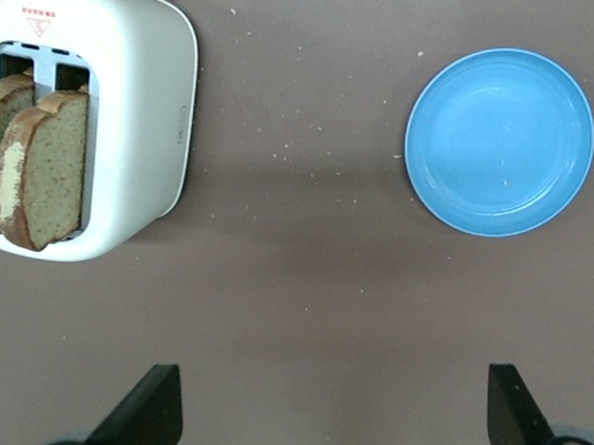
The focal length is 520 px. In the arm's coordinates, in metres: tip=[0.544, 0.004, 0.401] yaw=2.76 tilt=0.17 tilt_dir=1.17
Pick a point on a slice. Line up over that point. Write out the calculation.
Slice: at (40, 158)
Where the gripper would land: (360, 141)
Gap right in the picture ≈ -0.210 m
Gap up in the picture ≈ 0.032 m (measured parallel to the ground, though from here the point appears below the landing spot)
Picture right, in the arm's axes = (cos(yaw), sin(yaw)) = (cos(2.76), sin(2.76)) = (-0.928, 0.372)
Picture up, in the arm's axes = (-sin(yaw), cos(yaw)) = (-0.372, -0.928)
Move = gap right * picture right + gap up * picture up = -0.210 * (-0.928, 0.372) + 0.032 * (-0.372, -0.928) = (0.183, -0.108) m
Goal = tip + move = (0.544, 0.004) + (0.183, -0.108) = (0.727, -0.104) m
Length of the move = sqrt(0.183^2 + (-0.108)^2) = 0.212 m
Lined up to begin with (within 0.02 m)? 0.212 >= 0.02, so no
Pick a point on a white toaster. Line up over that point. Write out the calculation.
White toaster: at (106, 38)
Where the gripper would land: (360, 141)
Gap right in the picture ≈ -0.182 m
Gap up in the picture ≈ 0.110 m
Picture right, in the arm's axes = (cos(yaw), sin(yaw)) = (cos(2.76), sin(2.76)) = (-0.928, 0.372)
Picture up, in the arm's axes = (-sin(yaw), cos(yaw)) = (-0.372, -0.928)
Move = gap right * picture right + gap up * picture up = -0.182 * (-0.928, 0.372) + 0.110 * (-0.372, -0.928) = (0.128, -0.170) m
Goal = tip + move = (0.544, 0.004) + (0.128, -0.170) = (0.672, -0.166) m
Length of the move = sqrt(0.128^2 + (-0.170)^2) = 0.213 m
Lined up to begin with (within 0.02 m)? 0.213 >= 0.02, so no
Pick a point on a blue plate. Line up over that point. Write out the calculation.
Blue plate: at (500, 129)
Where the gripper would land: (360, 141)
Gap right in the picture ≈ 0.150 m
Gap up in the picture ≈ 0.011 m
Picture right, in the arm's axes = (cos(yaw), sin(yaw)) = (cos(2.76), sin(2.76)) = (-0.928, 0.372)
Picture up, in the arm's axes = (-sin(yaw), cos(yaw)) = (-0.372, -0.928)
Move = gap right * picture right + gap up * picture up = 0.150 * (-0.928, 0.372) + 0.011 * (-0.372, -0.928) = (-0.143, 0.046) m
Goal = tip + move = (0.544, 0.004) + (-0.143, 0.046) = (0.401, 0.050) m
Length of the move = sqrt((-0.143)^2 + 0.046^2) = 0.150 m
Lined up to begin with (within 0.02 m)? 0.150 >= 0.02, so no
